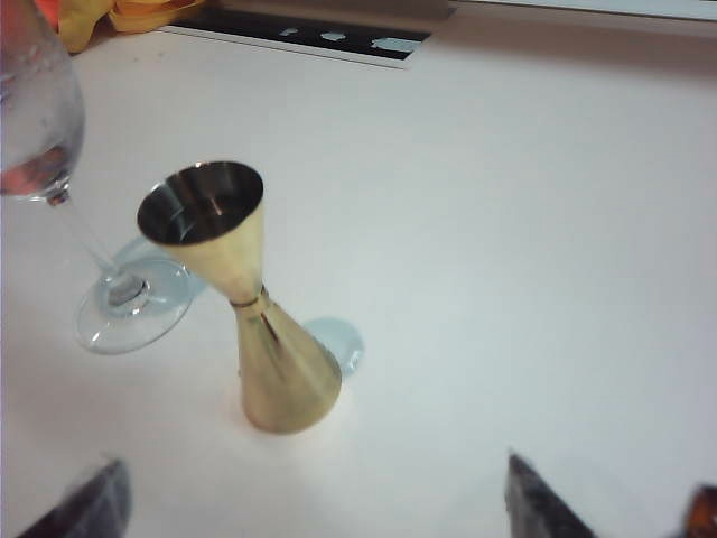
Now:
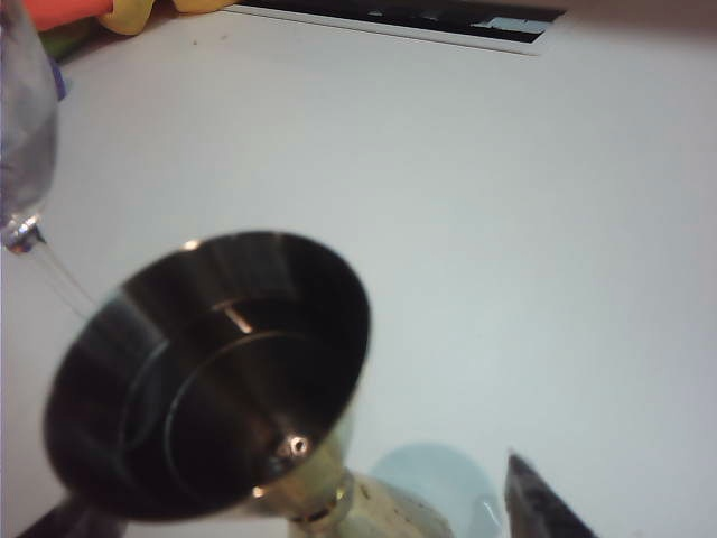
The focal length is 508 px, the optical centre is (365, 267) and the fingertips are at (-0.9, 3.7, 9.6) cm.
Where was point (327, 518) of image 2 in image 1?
[254, 309]
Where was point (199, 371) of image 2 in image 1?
[196, 222]
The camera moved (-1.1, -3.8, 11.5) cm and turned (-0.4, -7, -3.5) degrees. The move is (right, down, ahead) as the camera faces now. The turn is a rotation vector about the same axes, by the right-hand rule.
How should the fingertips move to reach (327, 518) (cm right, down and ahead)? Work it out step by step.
Match in image 1: (254, 309)
Lens distortion: small
Without the rotation = (254, 309) rotated by (0.4, 7, 3.5) degrees = (315, 300)
Disparity in y = 300 - 518 = -218 px
Pixels from centre = 300 - 267 = 33 px
Depth = (focal length · move down - pixels from centre · move ahead) / disparity = (508 · (-3.8) - 33 · 11.5) / (-218) = (-1930.4 - 379.5) / (-218) = -2309.9 / (-218) = 10.6 cm
Right of the camera = (x - centre x) · depth / focal length = (327 - 365) · 10.6 / 508 = -0.8 cm
Down from the camera = (y - centre y) · depth / focal length = (518 - 267) · 10.6 / 508 = 5.2 cm
Offset = (right, down, depth) - fingertips = (-0.8, 5.2, 10.6) - (-0.9, 3.7, 9.6) = (0.1, 1.5, 1.0) cm
If I closed now, would that point be between the fingertips? maybe
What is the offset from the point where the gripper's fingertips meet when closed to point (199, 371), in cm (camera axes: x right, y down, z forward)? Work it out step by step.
Match in image 1: (196, 222)
Lens distortion: small
Without the rotation = (196, 222) rotated by (0.4, 7, 3.5) degrees = (265, 212)
Disparity in y = 212 - 371 = -159 px
Pixels from centre = 212 - 267 = -55 px
Depth = (focal length · move down - pixels from centre · move ahead) / disparity = (508 · (-3.8) - (-55) · 11.5) / (-159) = (-1930.4 - (-632.5)) / (-159) = -1297.9 / (-159) = 8.2 cm
Right of the camera = (x - centre x) · depth / focal length = (199 - 365) · 8.2 / 508 = -2.7 cm
Down from the camera = (y - centre y) · depth / focal length = (371 - 267) · 8.2 / 508 = 1.7 cm
Offset = (right, down, depth) - fingertips = (-2.7, 1.7, 8.2) - (-0.9, 3.7, 9.6) = (-1.8, -2.0, -1.4) cm
If I closed now, would that point be between the fingertips? no
